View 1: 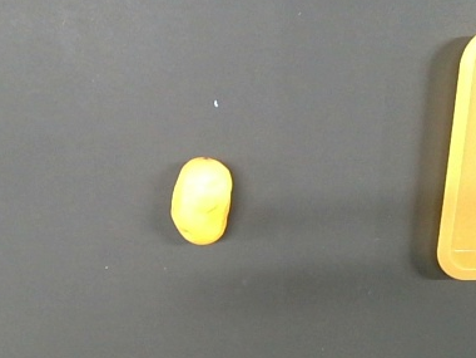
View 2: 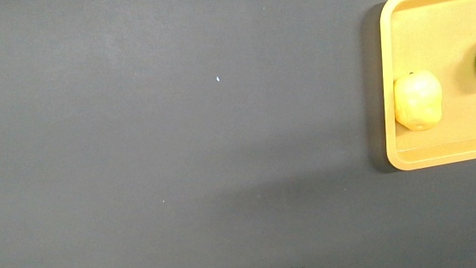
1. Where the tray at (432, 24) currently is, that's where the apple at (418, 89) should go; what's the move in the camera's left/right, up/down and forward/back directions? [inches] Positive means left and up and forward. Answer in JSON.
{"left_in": -1.4, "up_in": 4.0, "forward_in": 0.9}
